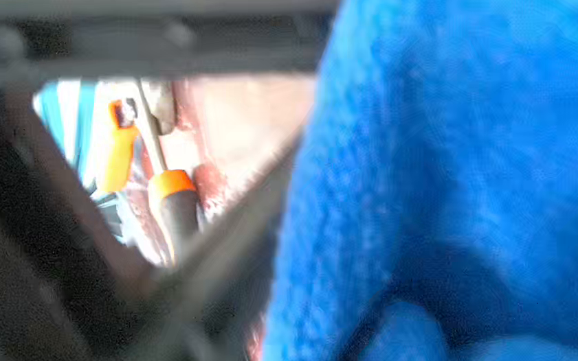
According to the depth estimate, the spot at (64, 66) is 0.056 m from the camera.
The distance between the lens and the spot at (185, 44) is 0.058 m.
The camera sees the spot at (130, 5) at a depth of 0.056 m.
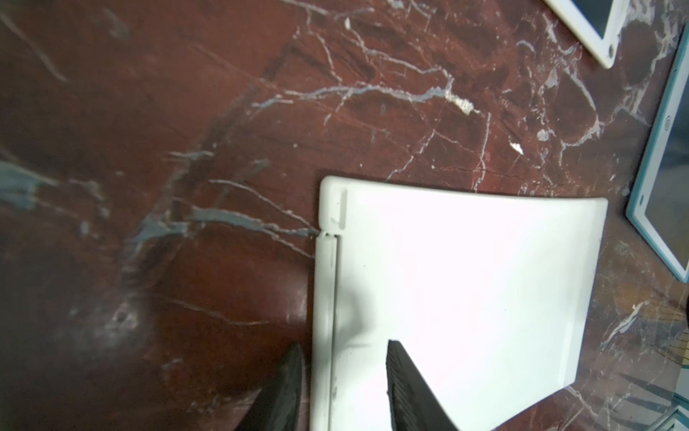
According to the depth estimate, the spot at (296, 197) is 0.089 m from the camera.
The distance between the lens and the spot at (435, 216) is 0.119 m.
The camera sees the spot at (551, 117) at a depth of 0.155 m.
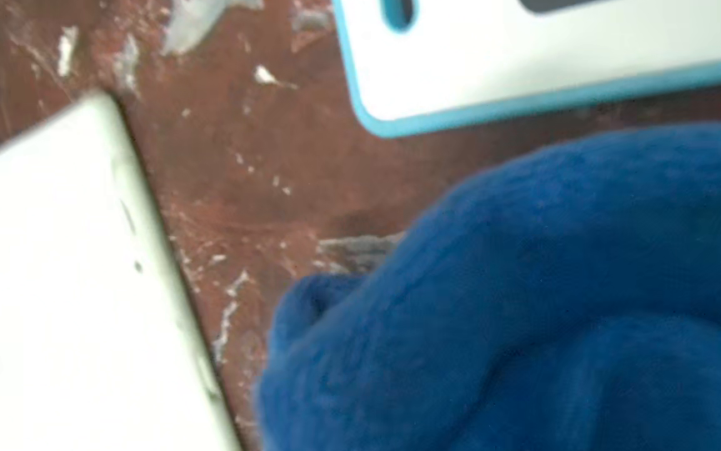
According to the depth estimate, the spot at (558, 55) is 0.071 m from the camera.
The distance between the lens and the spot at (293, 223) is 0.112 m.
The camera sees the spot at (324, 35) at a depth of 0.098 m.
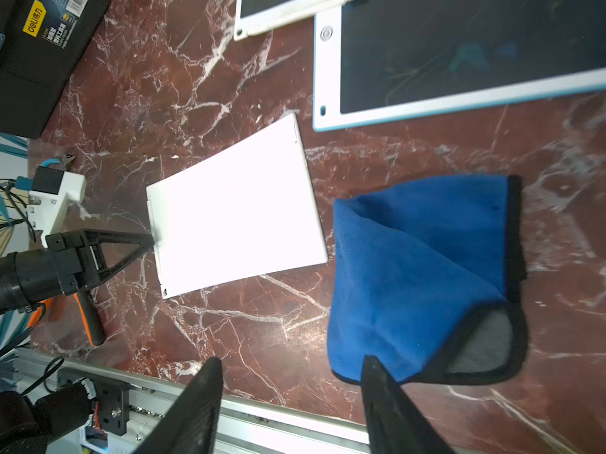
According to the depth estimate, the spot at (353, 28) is 0.253 m from the camera.
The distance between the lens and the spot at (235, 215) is 0.312 m.
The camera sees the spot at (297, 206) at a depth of 0.280 m.
